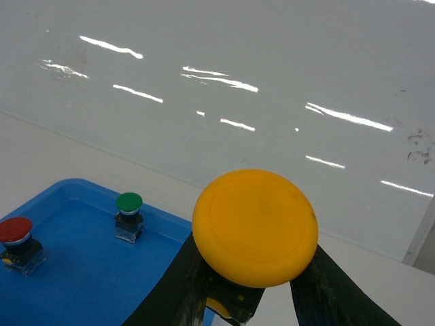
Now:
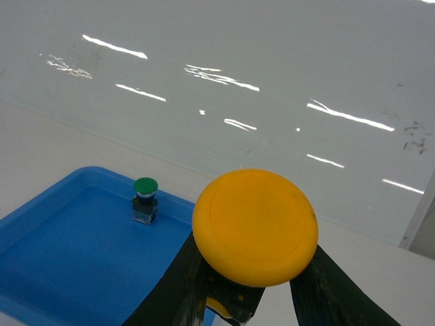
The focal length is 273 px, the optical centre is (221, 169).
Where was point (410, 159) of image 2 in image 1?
[414, 170]
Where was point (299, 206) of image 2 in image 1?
on the gripper
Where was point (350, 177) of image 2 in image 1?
[350, 188]
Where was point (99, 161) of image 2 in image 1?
[84, 171]
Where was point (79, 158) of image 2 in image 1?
[62, 168]
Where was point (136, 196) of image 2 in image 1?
[119, 213]
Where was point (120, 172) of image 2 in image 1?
[106, 184]
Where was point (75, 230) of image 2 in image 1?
[52, 251]
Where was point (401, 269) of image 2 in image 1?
[405, 289]
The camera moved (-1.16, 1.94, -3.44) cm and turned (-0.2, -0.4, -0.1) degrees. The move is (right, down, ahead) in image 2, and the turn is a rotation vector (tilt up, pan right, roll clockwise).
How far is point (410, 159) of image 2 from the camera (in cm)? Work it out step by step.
Match in image 1: (414, 170)
Lens distortion: small
Corrected for the turn = (414, 170) rotated by (0.2, 0.4, 0.1) degrees = (417, 169)
Shift in y = 169 - 159 = 10 px
Pixels from centre = 169 - 169 = 0 px
Depth = (focal length * move down - pixels from centre * move ahead) / shift = (273 * 1.94 - 0 * (-3.44)) / 10 = (529.62 - 0) / 10 = 529.62 / 10 = 53.0 cm
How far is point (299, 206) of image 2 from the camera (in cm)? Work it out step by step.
Match in image 1: it moves with the camera, so can't triangulate
Estimated depth ≈ 7.9 cm
